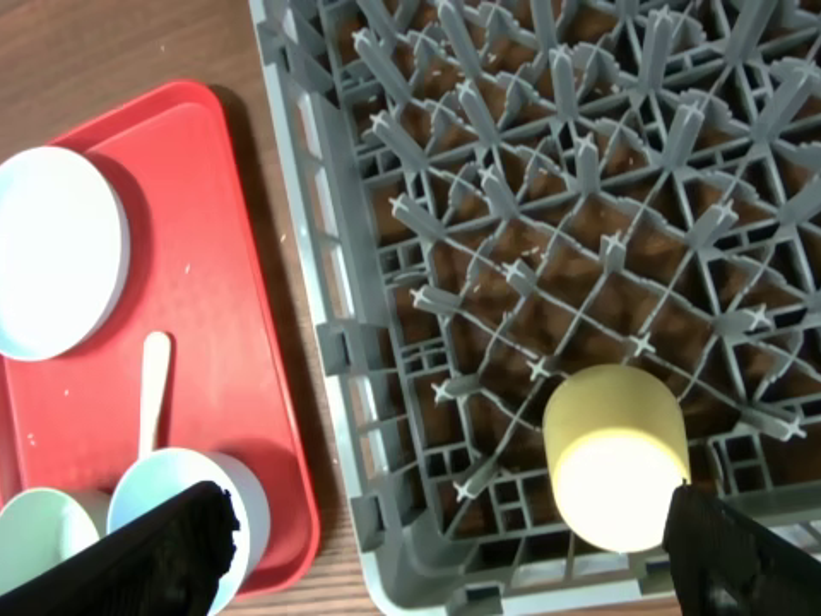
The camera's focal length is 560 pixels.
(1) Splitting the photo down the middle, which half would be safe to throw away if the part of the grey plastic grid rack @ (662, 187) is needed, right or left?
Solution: left
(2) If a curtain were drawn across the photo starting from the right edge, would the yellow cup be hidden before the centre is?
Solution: yes
